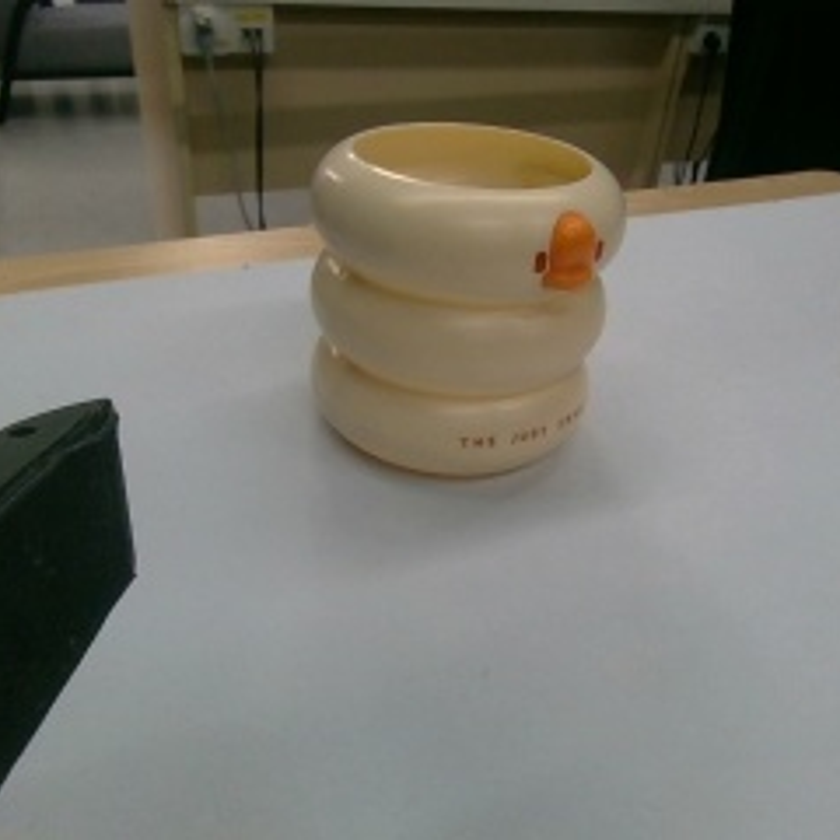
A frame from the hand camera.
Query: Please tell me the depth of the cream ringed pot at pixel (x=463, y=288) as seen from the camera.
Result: 22.3 cm
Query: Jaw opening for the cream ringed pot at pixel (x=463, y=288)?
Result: 9.7 cm
